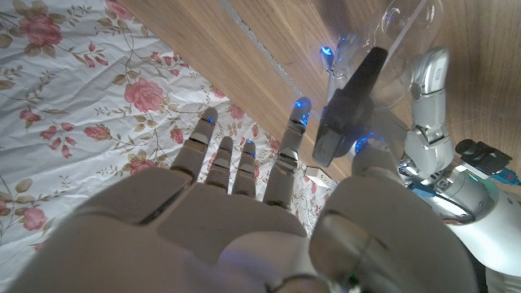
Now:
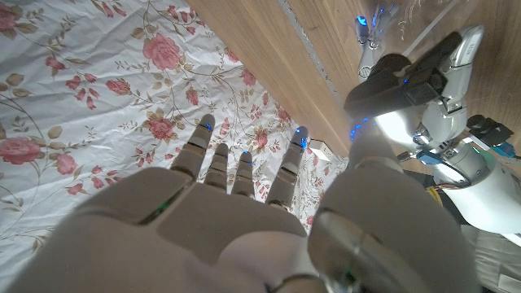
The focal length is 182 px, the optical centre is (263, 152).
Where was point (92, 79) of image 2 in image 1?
[69, 127]
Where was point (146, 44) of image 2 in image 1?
[128, 89]
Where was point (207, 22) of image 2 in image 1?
[191, 64]
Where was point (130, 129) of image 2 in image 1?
[110, 173]
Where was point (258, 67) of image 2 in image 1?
[244, 102]
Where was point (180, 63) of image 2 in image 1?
[164, 104]
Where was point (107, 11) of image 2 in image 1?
[88, 62]
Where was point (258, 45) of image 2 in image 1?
[240, 82]
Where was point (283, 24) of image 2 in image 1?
[260, 61]
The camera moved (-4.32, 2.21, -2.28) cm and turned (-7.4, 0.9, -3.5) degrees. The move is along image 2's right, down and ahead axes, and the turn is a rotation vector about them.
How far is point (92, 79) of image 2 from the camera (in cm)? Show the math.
Same point in image 1: (69, 127)
Lens distortion: small
Corrected for the turn = (69, 127) rotated by (7.4, -0.9, 3.5) degrees = (59, 89)
Shift in x = 59 − 92 = -33 px
Pixels from centre = 59 − 263 = -204 px
Depth = (focal length × move right − pixels from centre × move ahead) / shift = (182 × (-4.32) − (-204) × (-2.28)) / (-33) = (-786.24 − 465.12) / (-33) = -1251.36 / (-33) = 37.9 cm
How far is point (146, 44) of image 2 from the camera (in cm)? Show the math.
Same point in image 1: (128, 89)
Lens distortion: small, but non-square pixels can throw off triangulation
Depth ≈ 43.7 cm
